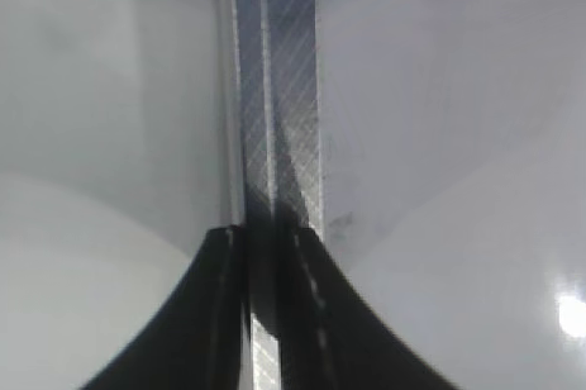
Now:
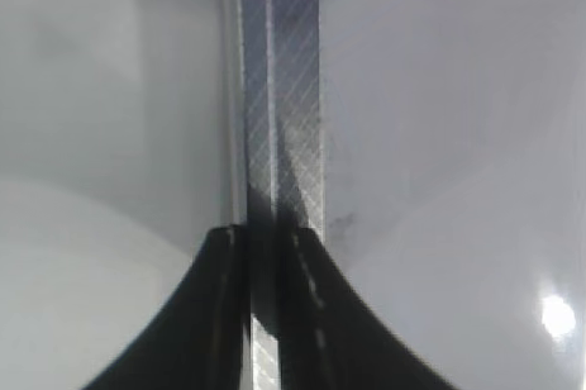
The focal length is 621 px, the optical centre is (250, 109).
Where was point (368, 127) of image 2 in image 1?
[371, 126]
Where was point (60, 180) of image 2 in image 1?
[61, 182]
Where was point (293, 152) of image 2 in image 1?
[290, 152]
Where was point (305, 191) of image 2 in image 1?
[304, 191]
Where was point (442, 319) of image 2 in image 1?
[448, 319]
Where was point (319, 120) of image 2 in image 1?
[316, 120]
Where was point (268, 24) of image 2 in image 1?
[268, 24]
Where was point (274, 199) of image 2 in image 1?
[272, 199]
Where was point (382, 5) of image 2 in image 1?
[383, 3]
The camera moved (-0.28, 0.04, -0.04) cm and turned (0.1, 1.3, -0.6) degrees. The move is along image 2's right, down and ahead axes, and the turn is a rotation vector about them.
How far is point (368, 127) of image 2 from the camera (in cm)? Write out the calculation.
In image 1: (371, 126)
Lens distortion: small
Corrected for the turn = (371, 126) rotated by (-0.1, -1.3, 0.6) degrees = (356, 128)
Shift in x = 356 − 368 = -12 px
Pixels from centre = 356 − 250 = 106 px
Depth = (focal length × move right − pixels from centre × move ahead) / shift = (621 × (-0.28) − 106 × (-0.04)) / (-12) = (-173.88 − (-4.24)) / (-12) = -169.64 / (-12) = 14.1 cm
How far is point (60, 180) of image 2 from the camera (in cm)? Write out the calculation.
In image 1: (61, 182)
Lens distortion: small
Corrected for the turn = (61, 182) rotated by (-0.1, -1.3, 0.6) degrees = (45, 182)
Shift in x = 45 − 60 = -15 px
Pixels from centre = 45 − 250 = -205 px
Depth = (focal length × move right − pixels from centre × move ahead) / shift = (621 × (-0.28) − (-205) × (-0.04)) / (-15) = (-173.88 − 8.2) / (-15) = -182.08 / (-15) = 12.1 cm
